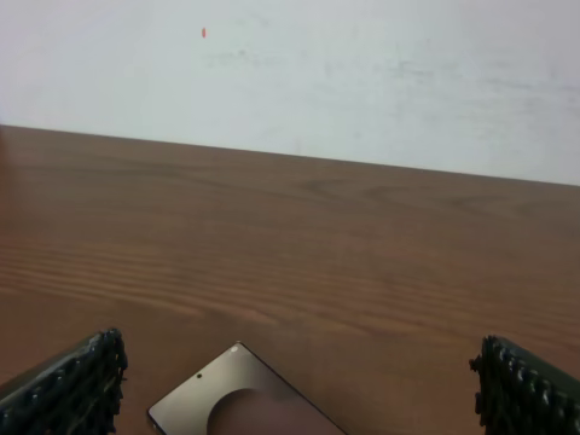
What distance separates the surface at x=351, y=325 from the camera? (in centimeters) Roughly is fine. About 32 centimeters.
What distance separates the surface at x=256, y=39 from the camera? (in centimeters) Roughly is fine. About 54 centimeters.
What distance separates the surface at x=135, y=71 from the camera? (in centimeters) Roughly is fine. About 58 centimeters.
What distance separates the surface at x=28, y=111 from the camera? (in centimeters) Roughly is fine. About 63 centimeters.
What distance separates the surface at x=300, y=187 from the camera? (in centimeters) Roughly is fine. About 53 centimeters.
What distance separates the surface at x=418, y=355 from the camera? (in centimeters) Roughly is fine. About 30 centimeters.
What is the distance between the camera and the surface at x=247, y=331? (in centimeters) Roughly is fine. About 31 centimeters.
